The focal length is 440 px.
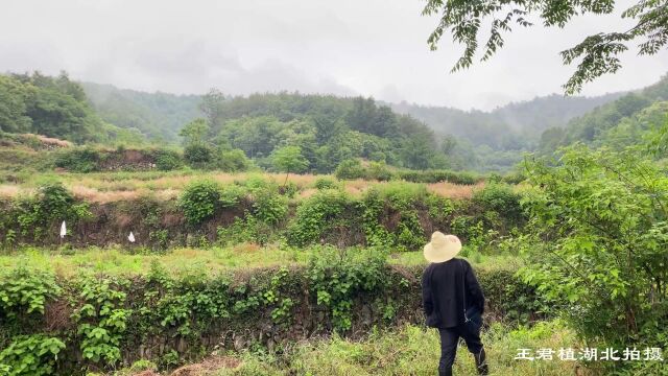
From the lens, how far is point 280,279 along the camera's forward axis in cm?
963

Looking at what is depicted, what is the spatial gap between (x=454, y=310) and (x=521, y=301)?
244 inches

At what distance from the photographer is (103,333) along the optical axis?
8.02m

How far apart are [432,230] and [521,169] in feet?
39.5

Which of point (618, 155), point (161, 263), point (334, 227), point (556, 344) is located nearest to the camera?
point (618, 155)

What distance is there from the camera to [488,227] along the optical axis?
1734 cm

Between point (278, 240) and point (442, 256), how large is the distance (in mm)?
11332

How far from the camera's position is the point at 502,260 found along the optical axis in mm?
11945

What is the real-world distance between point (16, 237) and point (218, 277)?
10.8 metres

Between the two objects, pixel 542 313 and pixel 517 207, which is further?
pixel 517 207

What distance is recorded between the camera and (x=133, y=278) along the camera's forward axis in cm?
905

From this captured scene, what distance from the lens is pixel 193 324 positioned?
894 cm

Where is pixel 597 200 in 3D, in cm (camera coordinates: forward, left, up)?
(438, -261, -12)

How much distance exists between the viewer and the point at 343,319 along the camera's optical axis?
9664mm

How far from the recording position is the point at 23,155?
109 ft

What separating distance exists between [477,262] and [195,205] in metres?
10.5

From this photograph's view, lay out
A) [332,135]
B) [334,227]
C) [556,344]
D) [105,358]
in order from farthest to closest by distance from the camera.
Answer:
[332,135] → [334,227] → [105,358] → [556,344]

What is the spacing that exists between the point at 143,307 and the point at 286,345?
2928mm

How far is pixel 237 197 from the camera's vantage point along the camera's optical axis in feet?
57.0

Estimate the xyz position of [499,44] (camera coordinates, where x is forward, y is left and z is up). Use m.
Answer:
(6.41, -2.40, 2.08)

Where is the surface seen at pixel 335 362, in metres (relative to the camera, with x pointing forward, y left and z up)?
(6.19, -0.02, -2.45)
